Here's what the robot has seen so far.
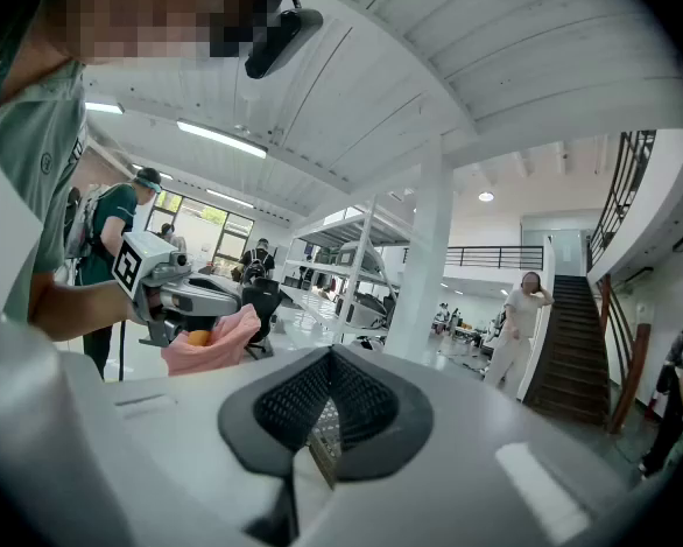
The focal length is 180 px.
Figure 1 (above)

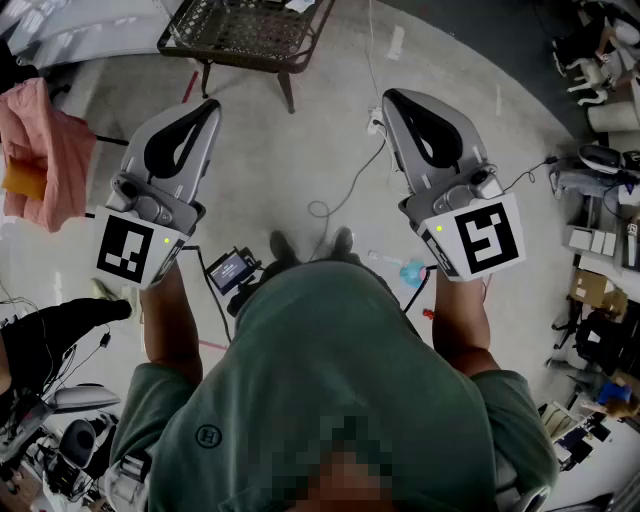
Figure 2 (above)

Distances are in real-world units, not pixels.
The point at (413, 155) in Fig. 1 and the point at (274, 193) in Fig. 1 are 3.24 m apart.
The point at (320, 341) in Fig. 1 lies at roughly 1.96 m from the camera.
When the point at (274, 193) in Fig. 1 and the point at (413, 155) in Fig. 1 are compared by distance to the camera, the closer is the point at (413, 155) in Fig. 1.
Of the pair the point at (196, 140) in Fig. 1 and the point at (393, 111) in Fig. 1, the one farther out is the point at (196, 140) in Fig. 1.
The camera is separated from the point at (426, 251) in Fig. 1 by 1.26 m.
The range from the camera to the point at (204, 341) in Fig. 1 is 1.23 m.
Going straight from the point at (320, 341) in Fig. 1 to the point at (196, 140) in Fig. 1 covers 3.82 m.
